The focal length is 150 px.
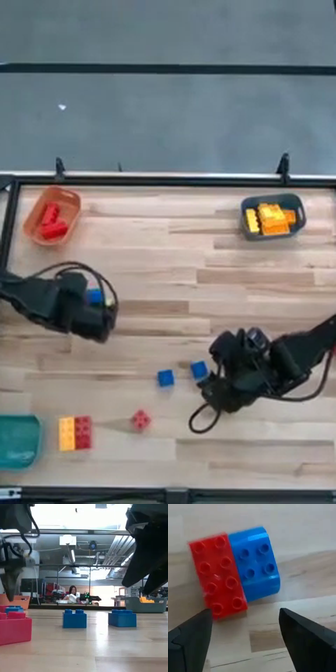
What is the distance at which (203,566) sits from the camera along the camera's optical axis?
0.352 feet

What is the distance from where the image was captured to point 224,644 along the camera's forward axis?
14.0cm

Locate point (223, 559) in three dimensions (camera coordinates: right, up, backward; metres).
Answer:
(-0.021, 0.021, -0.109)

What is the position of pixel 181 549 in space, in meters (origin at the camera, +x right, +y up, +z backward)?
(-0.063, 0.035, -0.130)

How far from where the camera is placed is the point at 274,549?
0.489 feet

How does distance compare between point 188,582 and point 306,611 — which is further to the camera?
point 306,611

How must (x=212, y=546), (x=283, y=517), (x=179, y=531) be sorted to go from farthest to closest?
(x=283, y=517) > (x=179, y=531) > (x=212, y=546)

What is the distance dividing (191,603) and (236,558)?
61 millimetres

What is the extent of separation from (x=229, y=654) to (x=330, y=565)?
13.3 cm

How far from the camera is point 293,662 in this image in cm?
9.0

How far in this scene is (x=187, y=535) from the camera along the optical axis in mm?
131

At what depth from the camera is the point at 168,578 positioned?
0.420ft

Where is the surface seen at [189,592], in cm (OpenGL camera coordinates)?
(-5.7, -0.4, -13.2)

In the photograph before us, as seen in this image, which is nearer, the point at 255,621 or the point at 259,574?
the point at 259,574

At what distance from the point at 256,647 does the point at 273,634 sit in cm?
2.0

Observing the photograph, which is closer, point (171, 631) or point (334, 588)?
point (171, 631)

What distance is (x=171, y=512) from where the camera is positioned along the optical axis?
127 millimetres

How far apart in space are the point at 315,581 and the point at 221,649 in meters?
0.113

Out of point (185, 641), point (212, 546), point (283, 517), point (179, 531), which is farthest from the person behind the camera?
point (283, 517)

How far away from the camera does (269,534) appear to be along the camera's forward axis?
0.484 feet

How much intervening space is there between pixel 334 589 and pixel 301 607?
40 millimetres

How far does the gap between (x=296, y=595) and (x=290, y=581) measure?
15 millimetres

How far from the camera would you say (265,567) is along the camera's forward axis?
0.382ft
